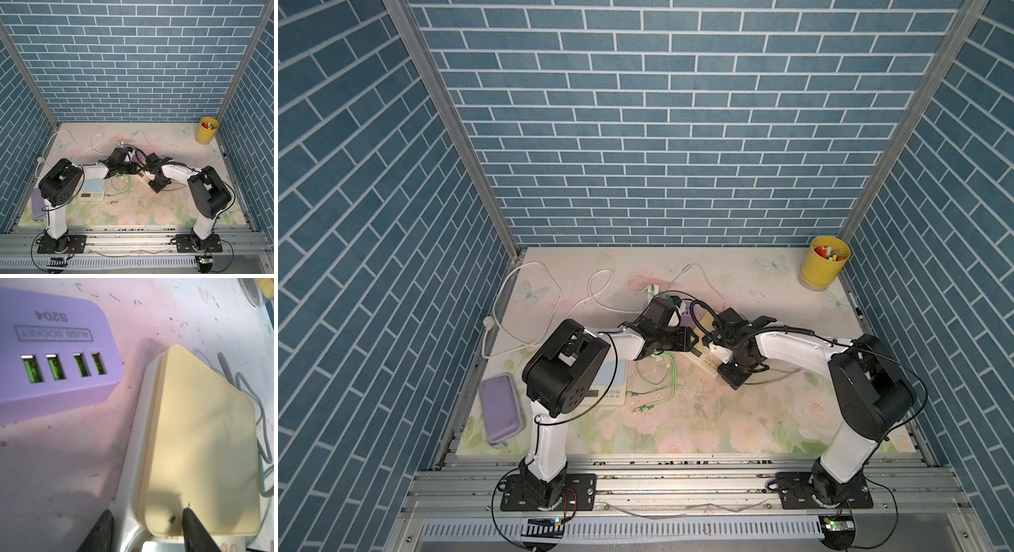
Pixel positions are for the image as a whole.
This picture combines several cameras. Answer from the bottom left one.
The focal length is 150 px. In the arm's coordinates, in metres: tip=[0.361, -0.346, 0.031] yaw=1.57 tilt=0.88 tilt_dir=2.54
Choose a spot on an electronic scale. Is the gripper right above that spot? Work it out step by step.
Electronic scale: at (201, 432)
Going straight down, the gripper lands at: (147, 511)
Offset right in the image ≈ 0.044 m
Offset up in the image ≈ 0.049 m
Image right, in the arm's axes = (cos(yaw), sin(yaw)) = (cos(1.57), sin(1.57)) = (0.001, 1.000)
Image up, in the arm's axes = (-sin(yaw), cos(yaw)) = (-1.000, 0.001)
Move = offset right * image right + offset up * image up = 0.044 * (0.001, 1.000) + 0.049 * (-1.000, 0.001) = (-0.049, 0.044) m
Target = tip + move = (0.361, -0.346) + (-0.049, 0.044) = (0.312, -0.302) m
Length of the move = sqrt((-0.049)^2 + 0.044^2) = 0.066 m
Lined up (within 0.02 m)? 0.066 >= 0.02, so no
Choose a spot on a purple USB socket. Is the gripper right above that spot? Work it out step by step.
Purple USB socket: at (40, 332)
Going straight down, the gripper lands at: (147, 511)
Offset right in the image ≈ -0.066 m
Offset up in the image ≈ 0.086 m
Image right, in the arm's axes = (cos(yaw), sin(yaw)) = (cos(1.57), sin(1.57)) = (0.001, 1.000)
Image up, in the arm's axes = (-sin(yaw), cos(yaw)) = (-1.000, 0.001)
Move = offset right * image right + offset up * image up = -0.066 * (0.001, 1.000) + 0.086 * (-1.000, 0.001) = (-0.086, -0.066) m
Target = tip + move = (0.361, -0.346) + (-0.086, -0.066) = (0.275, -0.412) m
Length of the move = sqrt((-0.086)^2 + (-0.066)^2) = 0.108 m
Lined up (within 0.02 m)? 0.108 >= 0.02, so no
